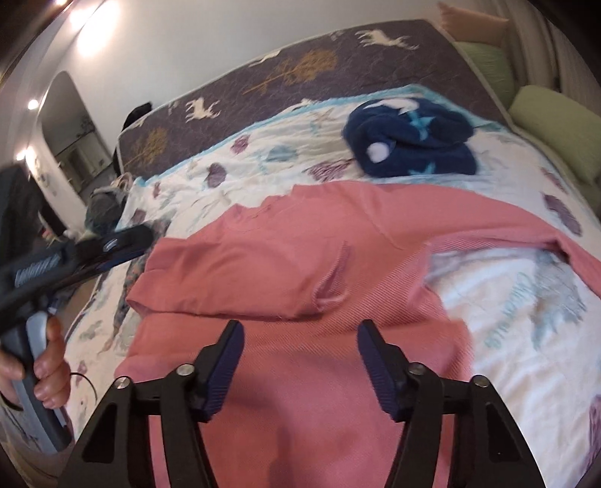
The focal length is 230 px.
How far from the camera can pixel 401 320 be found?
0.479 ft

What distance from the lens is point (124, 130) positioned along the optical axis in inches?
40.48

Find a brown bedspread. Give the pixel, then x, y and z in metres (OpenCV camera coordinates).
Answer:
(300, 70), at (-0.003, -0.763, 0.815)

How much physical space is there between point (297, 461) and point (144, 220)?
1.151 meters

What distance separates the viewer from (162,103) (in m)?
1.073

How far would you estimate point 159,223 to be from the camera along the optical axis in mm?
583

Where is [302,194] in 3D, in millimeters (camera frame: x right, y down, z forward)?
(3, -72, 334)

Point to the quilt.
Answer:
[507,319]

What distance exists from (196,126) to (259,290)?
110.6 cm

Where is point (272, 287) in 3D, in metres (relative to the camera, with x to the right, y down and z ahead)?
(-0.027, 0.043, 0.226)

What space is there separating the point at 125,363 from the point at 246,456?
200 millimetres

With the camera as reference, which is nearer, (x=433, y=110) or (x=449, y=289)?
(x=449, y=289)

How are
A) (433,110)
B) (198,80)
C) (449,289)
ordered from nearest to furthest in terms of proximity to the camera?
(449,289) < (433,110) < (198,80)

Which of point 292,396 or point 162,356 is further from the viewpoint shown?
point 162,356

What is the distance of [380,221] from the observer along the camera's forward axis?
0.801 feet

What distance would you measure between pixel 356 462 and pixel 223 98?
1.280 m

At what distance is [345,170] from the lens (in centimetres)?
36.1

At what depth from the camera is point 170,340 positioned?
220 mm

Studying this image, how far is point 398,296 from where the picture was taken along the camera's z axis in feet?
0.511
